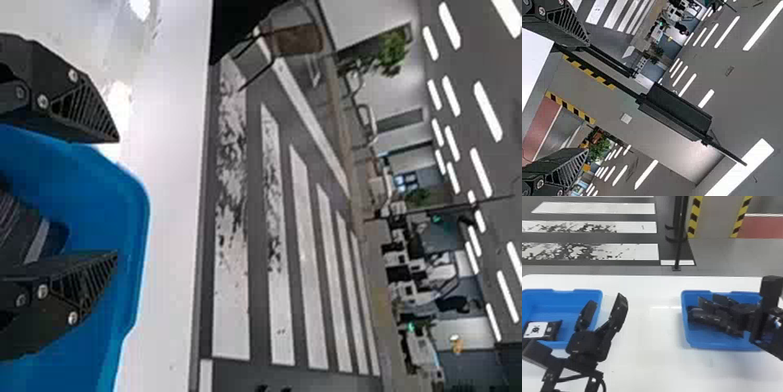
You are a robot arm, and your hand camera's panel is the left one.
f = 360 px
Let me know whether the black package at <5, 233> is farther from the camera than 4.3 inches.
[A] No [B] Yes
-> B
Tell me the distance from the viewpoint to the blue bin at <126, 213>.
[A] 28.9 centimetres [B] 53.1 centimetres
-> A
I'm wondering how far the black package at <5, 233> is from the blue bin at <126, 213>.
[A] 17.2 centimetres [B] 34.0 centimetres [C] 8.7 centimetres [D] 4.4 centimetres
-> C
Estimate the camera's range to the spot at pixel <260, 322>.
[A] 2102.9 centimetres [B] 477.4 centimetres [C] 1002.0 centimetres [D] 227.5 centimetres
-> D
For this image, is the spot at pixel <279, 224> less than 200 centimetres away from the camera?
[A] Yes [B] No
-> B
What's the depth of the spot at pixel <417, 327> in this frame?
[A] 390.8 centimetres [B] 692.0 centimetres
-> B
